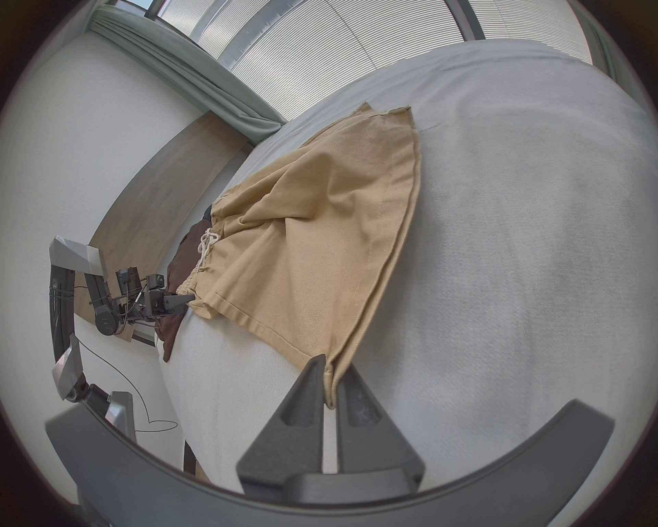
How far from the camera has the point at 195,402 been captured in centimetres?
17.4

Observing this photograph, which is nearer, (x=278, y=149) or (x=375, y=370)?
(x=375, y=370)

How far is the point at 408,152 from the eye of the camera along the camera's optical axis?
0.116 m

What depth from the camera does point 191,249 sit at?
43.7 cm

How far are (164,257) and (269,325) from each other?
96.9 cm

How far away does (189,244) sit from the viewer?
0.458 meters

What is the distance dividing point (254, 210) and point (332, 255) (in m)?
0.135

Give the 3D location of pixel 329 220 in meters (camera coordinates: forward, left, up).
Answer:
(0.159, -0.002, 0.040)

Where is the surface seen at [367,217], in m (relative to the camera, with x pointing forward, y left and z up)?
(0.121, -0.028, 0.033)

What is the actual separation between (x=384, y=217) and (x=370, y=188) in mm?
37

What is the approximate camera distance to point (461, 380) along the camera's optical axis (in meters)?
0.061

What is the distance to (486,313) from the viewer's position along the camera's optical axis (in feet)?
0.221

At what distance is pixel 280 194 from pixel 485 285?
0.188m

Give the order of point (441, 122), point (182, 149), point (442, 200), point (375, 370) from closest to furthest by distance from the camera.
point (375, 370), point (442, 200), point (441, 122), point (182, 149)

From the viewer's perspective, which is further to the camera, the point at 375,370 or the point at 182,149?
the point at 182,149

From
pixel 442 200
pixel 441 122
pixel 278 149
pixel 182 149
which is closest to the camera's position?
pixel 442 200

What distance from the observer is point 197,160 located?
2.799 ft

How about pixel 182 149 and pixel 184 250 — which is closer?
pixel 184 250

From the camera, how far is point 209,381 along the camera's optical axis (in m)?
0.174

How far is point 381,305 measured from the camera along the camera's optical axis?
0.105 metres

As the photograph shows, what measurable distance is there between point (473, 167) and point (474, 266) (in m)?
0.084

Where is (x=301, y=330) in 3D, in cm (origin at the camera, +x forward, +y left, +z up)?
(11.8, 1.8, -4.6)

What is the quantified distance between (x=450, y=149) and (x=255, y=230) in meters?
0.241
